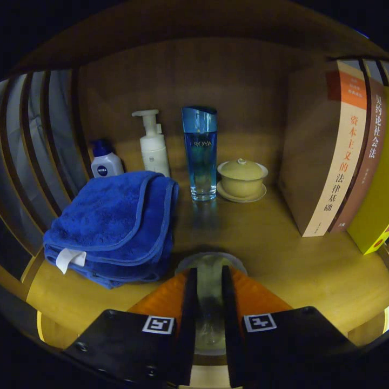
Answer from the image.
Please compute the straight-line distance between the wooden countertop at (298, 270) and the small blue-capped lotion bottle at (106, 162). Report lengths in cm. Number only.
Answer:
39.3
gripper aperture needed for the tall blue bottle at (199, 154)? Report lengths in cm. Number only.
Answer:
4.9
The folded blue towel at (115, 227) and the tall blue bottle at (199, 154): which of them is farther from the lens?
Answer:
tall blue bottle
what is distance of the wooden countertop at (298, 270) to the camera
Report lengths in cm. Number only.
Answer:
19.2
